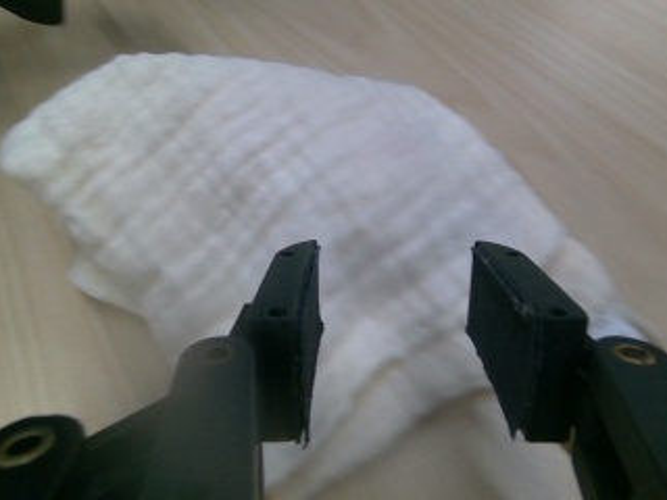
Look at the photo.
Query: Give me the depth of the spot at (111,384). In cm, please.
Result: About 15.5cm.
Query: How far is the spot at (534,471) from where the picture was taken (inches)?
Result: About 4.7in.
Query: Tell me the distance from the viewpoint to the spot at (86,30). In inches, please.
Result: About 10.9in.
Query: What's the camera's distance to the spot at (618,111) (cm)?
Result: About 17.7cm.
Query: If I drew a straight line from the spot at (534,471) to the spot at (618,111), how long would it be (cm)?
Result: About 14.3cm.
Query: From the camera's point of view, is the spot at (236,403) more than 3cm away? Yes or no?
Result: Yes.
